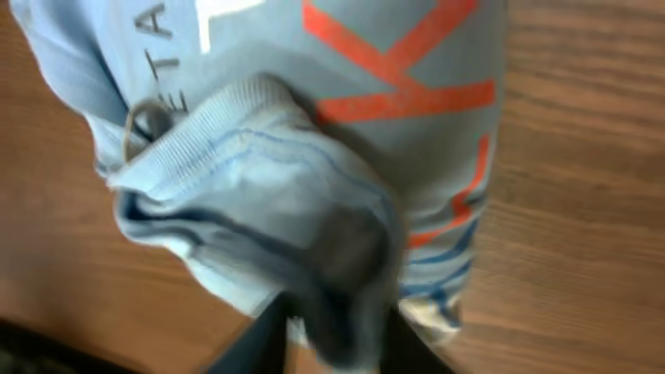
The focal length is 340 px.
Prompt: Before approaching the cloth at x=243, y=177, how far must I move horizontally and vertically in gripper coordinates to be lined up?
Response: left by 1.2 inches / up by 1.0 inches

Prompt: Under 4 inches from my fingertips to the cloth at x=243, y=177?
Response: yes

